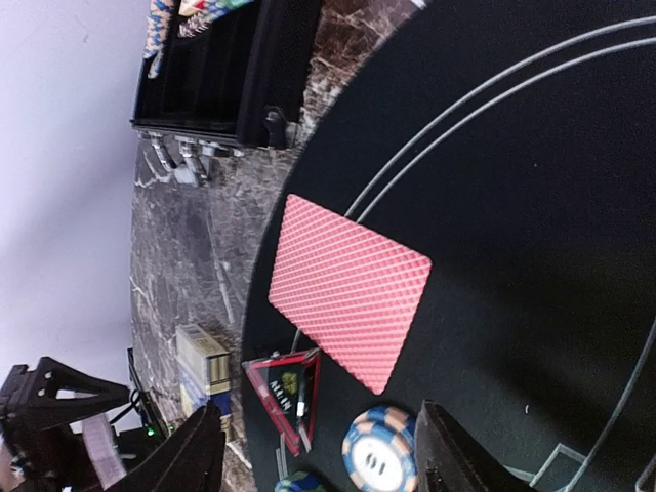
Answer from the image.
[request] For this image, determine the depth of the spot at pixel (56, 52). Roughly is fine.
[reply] About 373 mm.
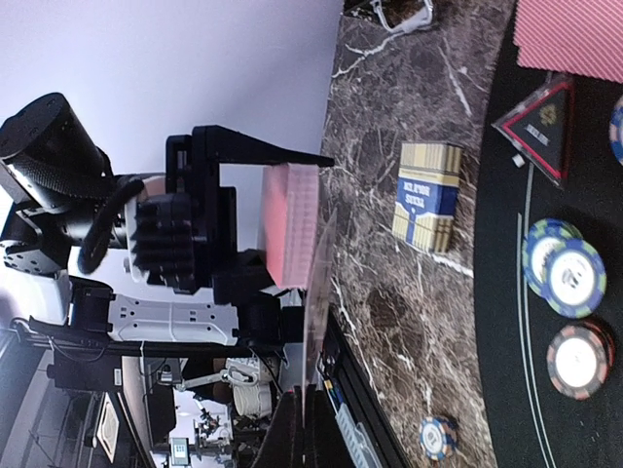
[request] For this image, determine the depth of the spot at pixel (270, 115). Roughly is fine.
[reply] About 588 mm.
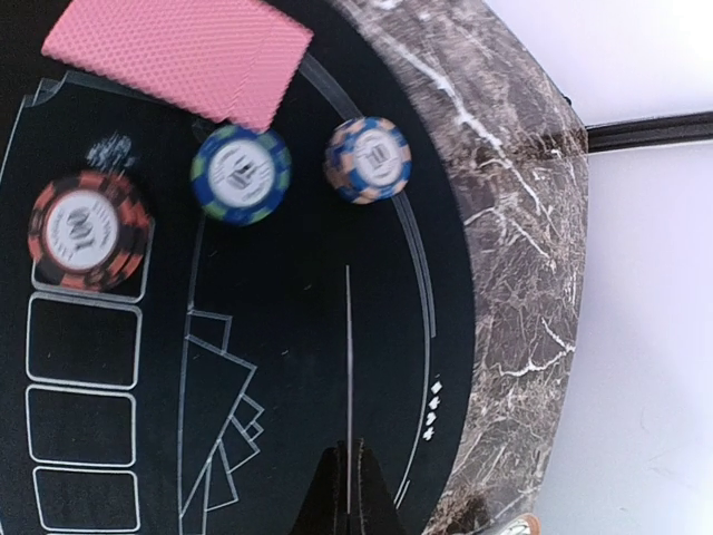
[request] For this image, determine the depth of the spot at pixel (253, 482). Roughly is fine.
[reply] About 162 mm.
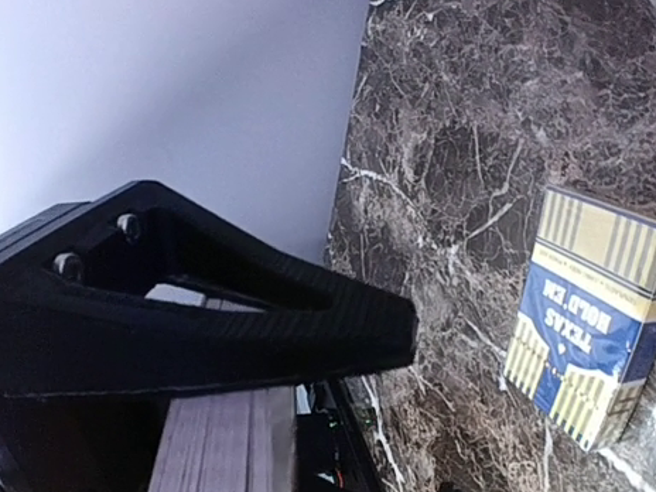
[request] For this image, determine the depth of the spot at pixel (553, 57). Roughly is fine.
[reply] About 208 mm.
